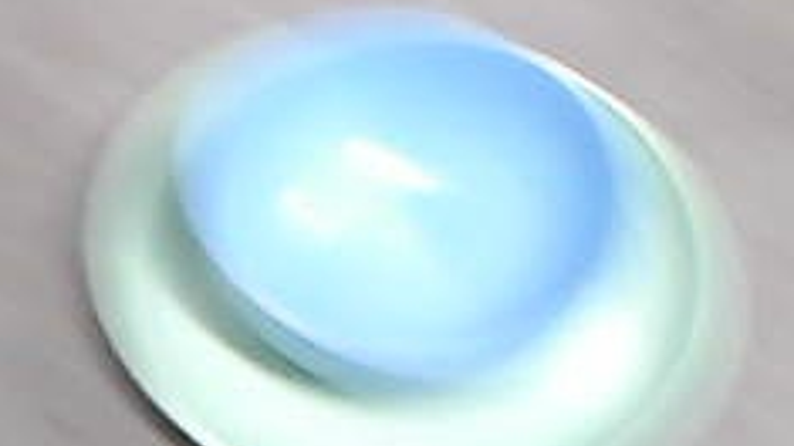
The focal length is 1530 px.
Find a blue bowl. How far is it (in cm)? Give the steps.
Pixel: (397, 187)
Opposite edges: (180, 199), (619, 199)
Apparent size = 619 − 180 = 439 px
Real size ≈ 13.9 cm
Distance = focal length × real size ÷ apparent size = 1530 × 13.9 ÷ 439 = 48.4 cm
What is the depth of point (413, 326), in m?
0.496
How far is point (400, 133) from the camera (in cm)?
52.7
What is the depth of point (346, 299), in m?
0.498
